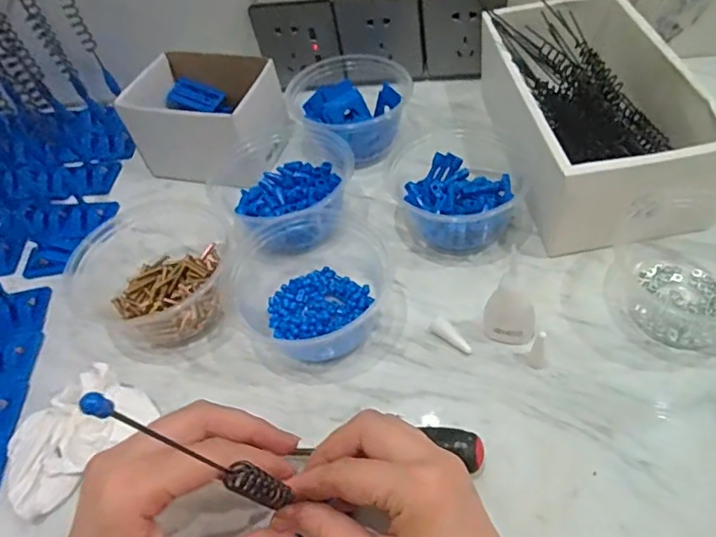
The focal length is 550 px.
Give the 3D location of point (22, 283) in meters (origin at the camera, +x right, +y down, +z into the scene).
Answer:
(-0.282, 0.014, 0.512)

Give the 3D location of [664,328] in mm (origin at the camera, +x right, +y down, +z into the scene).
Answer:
(216, 42, 362)

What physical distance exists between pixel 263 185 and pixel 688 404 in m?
0.373

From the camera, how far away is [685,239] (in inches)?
16.34

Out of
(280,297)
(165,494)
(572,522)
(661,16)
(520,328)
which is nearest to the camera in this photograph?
(165,494)

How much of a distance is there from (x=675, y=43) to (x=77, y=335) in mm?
630

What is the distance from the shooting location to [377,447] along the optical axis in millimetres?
280

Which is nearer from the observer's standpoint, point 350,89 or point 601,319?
point 601,319

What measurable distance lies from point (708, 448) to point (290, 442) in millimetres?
256

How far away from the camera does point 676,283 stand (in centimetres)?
38.6

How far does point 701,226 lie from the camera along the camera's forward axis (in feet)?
1.378

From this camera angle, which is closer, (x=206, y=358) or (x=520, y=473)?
(x=520, y=473)

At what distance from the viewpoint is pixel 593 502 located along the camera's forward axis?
0.307m

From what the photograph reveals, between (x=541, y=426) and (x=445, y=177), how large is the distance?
22.4 centimetres

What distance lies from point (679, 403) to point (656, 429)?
0.025 m

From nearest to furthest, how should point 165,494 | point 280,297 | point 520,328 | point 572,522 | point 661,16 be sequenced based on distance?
point 165,494 < point 572,522 < point 520,328 < point 280,297 < point 661,16

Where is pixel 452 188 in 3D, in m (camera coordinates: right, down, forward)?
(0.081, -0.067, 0.460)

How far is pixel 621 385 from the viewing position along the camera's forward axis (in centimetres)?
35.0

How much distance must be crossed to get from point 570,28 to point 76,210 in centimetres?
47.8

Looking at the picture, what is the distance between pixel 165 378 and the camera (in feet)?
1.363

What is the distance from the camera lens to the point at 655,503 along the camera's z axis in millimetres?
302

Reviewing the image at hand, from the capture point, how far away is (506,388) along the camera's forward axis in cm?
36.4

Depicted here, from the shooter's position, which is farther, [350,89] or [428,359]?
[350,89]
